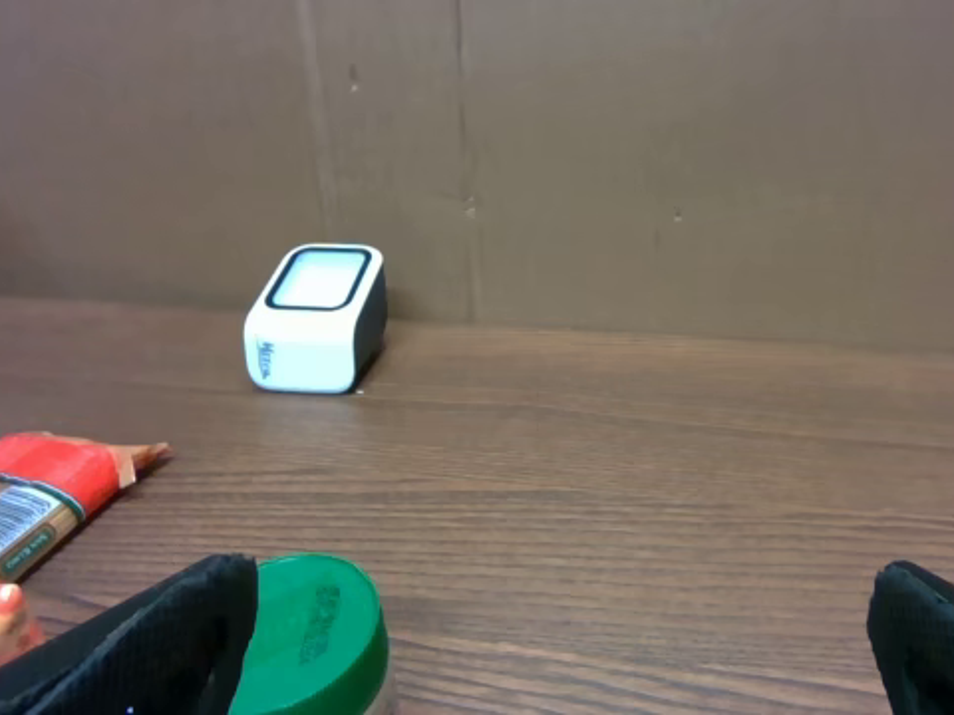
<question>Imagine walking toward the camera from a point far beyond both objects along its line of sight. Which would you reach first, the packet at pixel (x=16, y=497) or the green lid?</question>
<answer>The packet.</answer>
<question>Should someone push the green lid rightward, as the camera sees it, to bring it within the gripper's reach?</question>
<answer>Yes.</answer>
<question>To slide the green lid toward the packet at pixel (x=16, y=497), which way do I push it, left or right, from the camera's view?</question>
<answer>Left.</answer>
<question>Making a collage where they overlap and the real depth order is kept, which of the packet at pixel (x=16, y=497) or the green lid goes in front?</question>
<answer>The green lid.</answer>
<question>If the gripper ignored the item closer to the image's top edge, which of the packet at pixel (x=16, y=497) or the green lid would it pick?</question>
<answer>The green lid.</answer>
